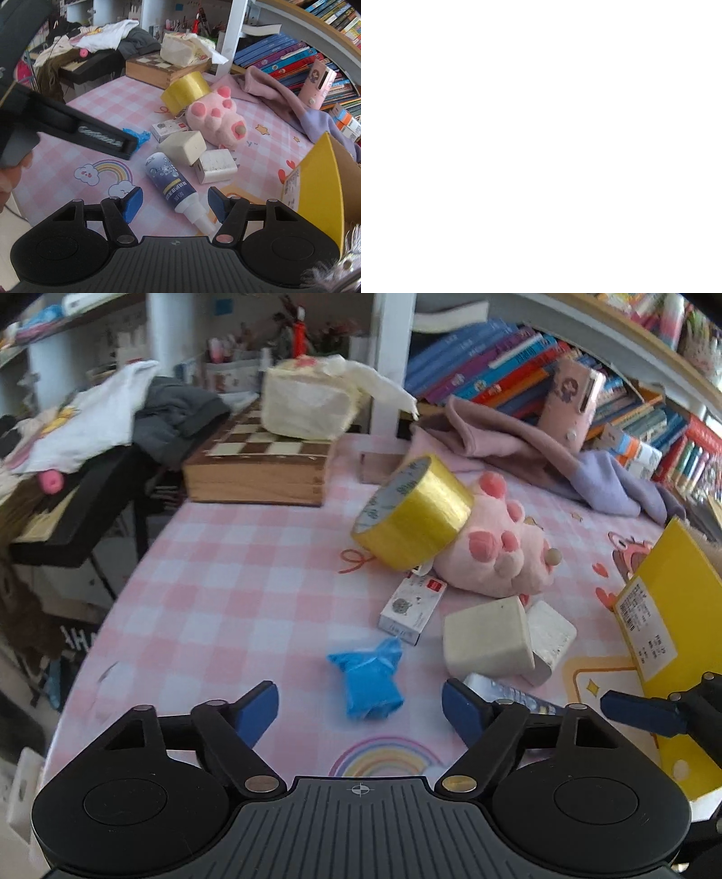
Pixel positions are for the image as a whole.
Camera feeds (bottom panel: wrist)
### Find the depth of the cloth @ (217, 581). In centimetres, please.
about 25.0 centimetres

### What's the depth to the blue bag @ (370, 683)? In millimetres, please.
about 186 millimetres

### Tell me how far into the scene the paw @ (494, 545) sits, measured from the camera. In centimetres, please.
about 21.0 centimetres

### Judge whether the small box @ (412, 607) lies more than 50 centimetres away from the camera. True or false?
false

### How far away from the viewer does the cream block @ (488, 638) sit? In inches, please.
about 7.4 inches

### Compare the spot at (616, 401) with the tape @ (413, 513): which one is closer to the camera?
the tape @ (413, 513)

